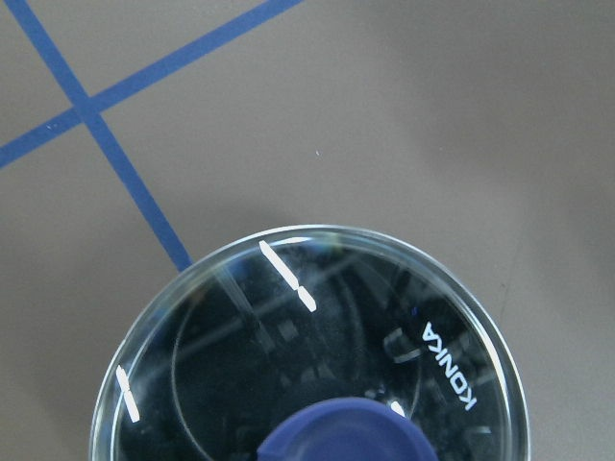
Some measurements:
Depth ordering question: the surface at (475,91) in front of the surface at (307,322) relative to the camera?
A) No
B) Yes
A) No
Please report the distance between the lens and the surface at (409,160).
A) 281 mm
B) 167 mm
A) 281 mm
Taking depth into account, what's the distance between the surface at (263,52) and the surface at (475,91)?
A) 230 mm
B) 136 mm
B) 136 mm
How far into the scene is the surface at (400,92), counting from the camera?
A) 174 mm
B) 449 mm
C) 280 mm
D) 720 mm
C) 280 mm
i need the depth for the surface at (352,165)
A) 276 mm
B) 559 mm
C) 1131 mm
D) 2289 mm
A) 276 mm
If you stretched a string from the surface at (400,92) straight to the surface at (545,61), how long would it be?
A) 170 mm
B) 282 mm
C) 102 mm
C) 102 mm
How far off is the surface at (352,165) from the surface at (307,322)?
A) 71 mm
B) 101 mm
B) 101 mm
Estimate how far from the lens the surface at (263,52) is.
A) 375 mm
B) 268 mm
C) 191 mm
B) 268 mm
